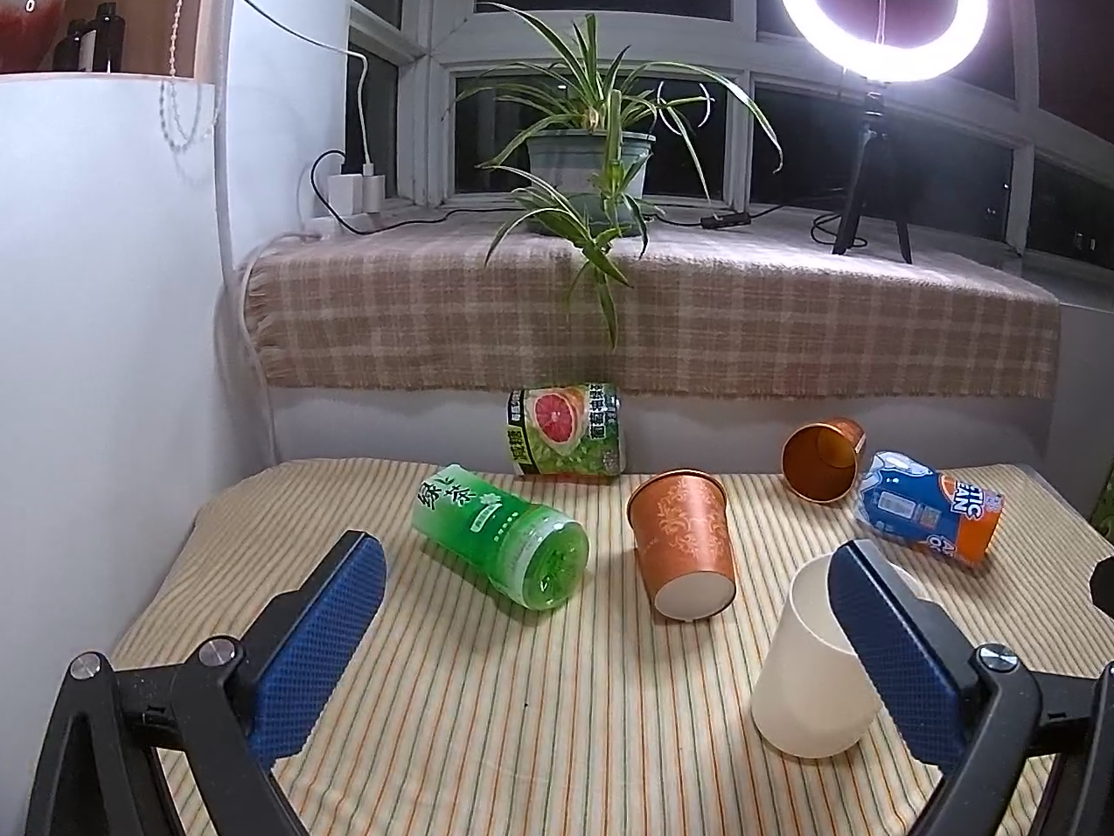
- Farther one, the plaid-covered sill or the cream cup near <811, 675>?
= plaid-covered sill
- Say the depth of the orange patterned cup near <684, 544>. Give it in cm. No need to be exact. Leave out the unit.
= 31
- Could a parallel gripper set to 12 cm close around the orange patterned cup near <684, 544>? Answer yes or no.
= Yes
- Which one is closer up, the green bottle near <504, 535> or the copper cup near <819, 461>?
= green bottle
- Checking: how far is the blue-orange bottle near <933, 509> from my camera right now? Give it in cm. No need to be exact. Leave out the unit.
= 35
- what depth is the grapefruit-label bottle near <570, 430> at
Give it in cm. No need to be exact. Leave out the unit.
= 44
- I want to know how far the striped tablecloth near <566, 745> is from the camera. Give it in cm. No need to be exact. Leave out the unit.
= 23
